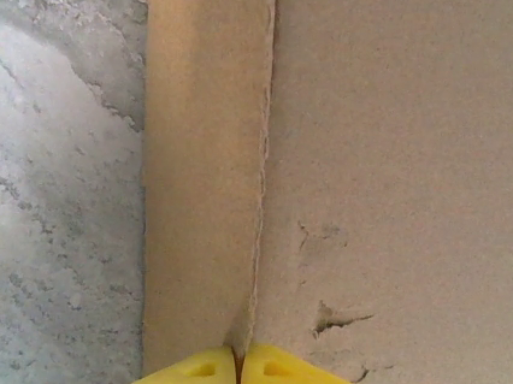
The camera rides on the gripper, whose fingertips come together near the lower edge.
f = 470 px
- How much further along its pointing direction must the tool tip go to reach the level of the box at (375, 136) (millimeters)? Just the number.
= 20
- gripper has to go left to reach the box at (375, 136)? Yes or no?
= No
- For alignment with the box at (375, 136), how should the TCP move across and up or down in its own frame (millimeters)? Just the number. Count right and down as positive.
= 27, -42
